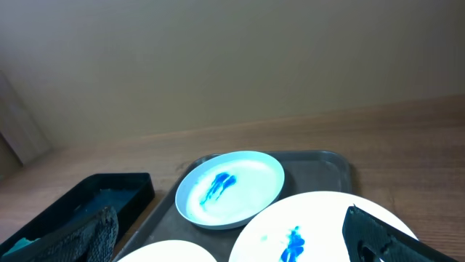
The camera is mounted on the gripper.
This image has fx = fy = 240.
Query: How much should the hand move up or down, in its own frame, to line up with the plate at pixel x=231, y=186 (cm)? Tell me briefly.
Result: Shift 18.8 centimetres down.
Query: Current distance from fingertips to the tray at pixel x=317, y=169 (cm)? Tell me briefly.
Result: Close to 33.3 centimetres.
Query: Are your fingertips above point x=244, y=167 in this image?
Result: No.
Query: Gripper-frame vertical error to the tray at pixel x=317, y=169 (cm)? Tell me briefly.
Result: It's 15.2 centimetres down.
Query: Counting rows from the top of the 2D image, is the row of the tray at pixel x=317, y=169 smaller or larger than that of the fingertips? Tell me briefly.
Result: The row number is smaller for the tray at pixel x=317, y=169.
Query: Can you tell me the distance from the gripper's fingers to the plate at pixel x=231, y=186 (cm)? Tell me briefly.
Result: Around 32.1 centimetres, I'd say.
